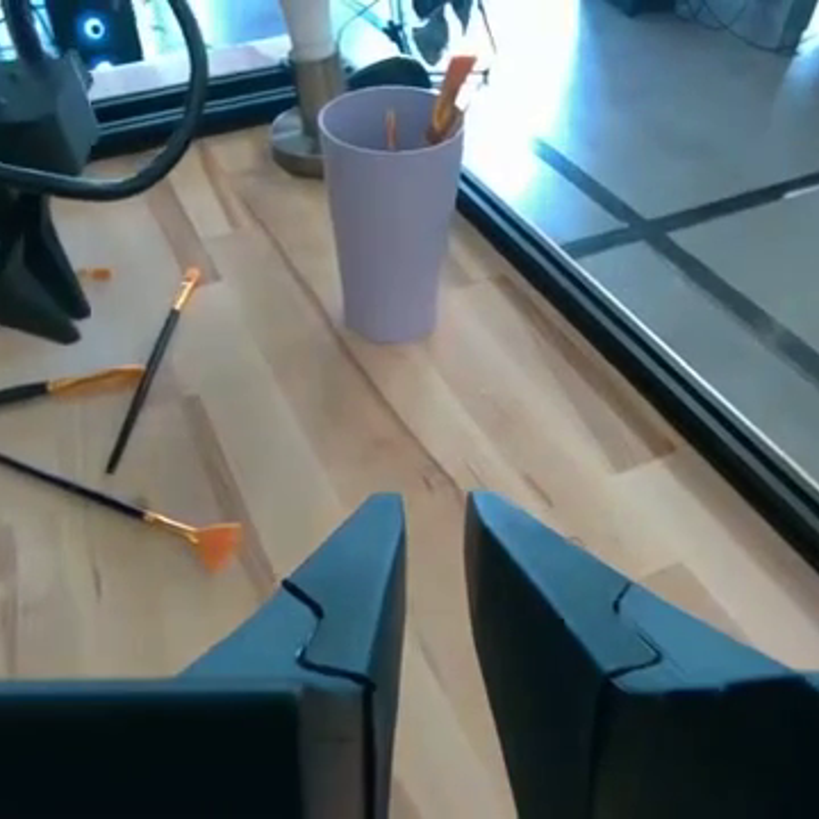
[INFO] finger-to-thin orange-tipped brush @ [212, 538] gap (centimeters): 26.6
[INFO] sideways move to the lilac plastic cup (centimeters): 0.5 left
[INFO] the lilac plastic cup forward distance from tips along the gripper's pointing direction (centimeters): 28.7
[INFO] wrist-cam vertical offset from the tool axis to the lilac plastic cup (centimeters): 2.7 up
